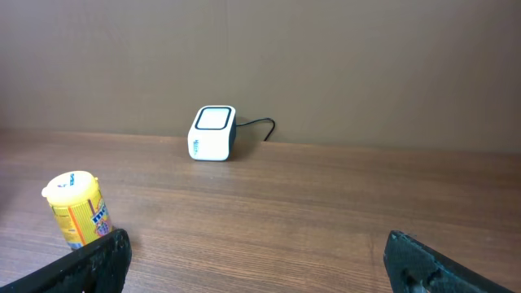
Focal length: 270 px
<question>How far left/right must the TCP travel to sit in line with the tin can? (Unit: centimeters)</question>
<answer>left by 22.7 centimeters</answer>
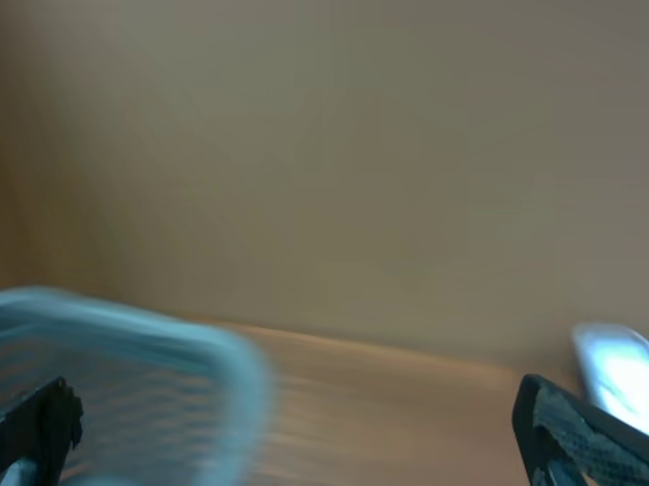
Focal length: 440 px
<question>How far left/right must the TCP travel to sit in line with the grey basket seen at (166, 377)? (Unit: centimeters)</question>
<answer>left by 10.9 centimeters</answer>
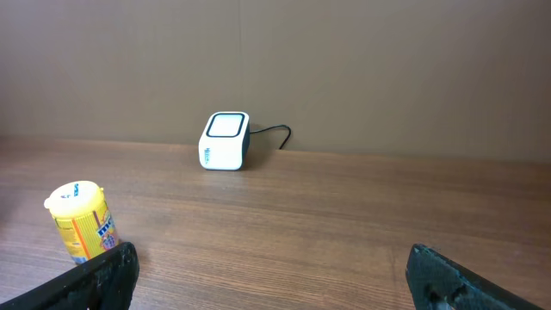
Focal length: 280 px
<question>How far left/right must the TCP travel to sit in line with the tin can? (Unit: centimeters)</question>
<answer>left by 22.7 centimeters</answer>
